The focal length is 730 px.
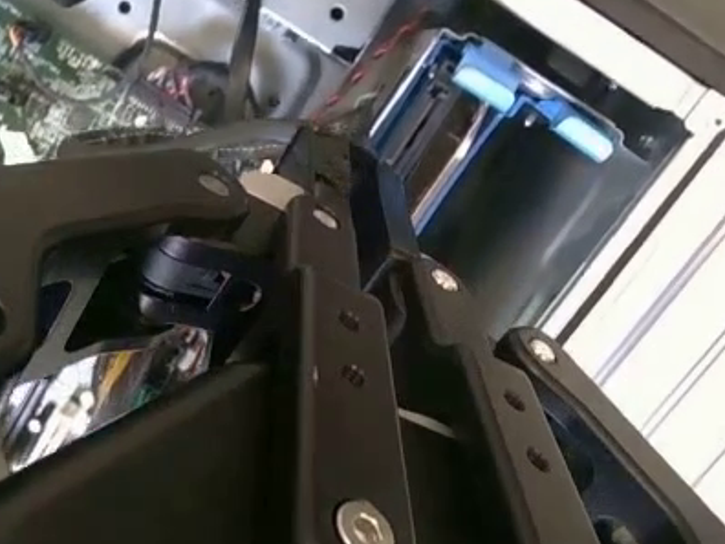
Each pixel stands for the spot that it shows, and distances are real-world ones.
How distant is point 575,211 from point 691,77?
6.6 cm

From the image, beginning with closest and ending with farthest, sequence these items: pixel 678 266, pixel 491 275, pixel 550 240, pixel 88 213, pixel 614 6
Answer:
pixel 88 213, pixel 614 6, pixel 550 240, pixel 491 275, pixel 678 266

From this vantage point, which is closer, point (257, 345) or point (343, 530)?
point (343, 530)

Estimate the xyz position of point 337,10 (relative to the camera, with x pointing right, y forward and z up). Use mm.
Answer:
(-8, 239, 89)

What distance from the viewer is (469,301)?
125 millimetres

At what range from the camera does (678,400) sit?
0.405 metres

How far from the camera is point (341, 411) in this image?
77mm

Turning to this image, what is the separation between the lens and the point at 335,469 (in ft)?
0.230

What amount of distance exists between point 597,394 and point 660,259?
0.289m

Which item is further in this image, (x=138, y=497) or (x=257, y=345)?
(x=257, y=345)

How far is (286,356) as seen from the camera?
0.282ft

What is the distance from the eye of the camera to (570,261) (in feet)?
0.729

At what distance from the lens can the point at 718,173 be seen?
1.197 ft

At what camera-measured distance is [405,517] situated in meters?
0.070

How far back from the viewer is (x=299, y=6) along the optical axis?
0.239 meters

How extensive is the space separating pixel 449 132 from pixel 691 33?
2.46 inches

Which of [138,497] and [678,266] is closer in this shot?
[138,497]

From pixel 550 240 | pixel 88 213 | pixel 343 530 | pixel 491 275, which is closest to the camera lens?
pixel 343 530

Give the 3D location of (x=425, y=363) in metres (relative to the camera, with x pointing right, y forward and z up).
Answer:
(0.009, 0.109, -0.013)

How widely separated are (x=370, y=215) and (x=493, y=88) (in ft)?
0.206

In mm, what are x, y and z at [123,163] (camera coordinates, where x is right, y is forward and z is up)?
(-34, 100, 15)

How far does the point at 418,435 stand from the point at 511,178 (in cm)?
22.9

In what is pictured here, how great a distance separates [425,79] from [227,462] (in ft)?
0.467
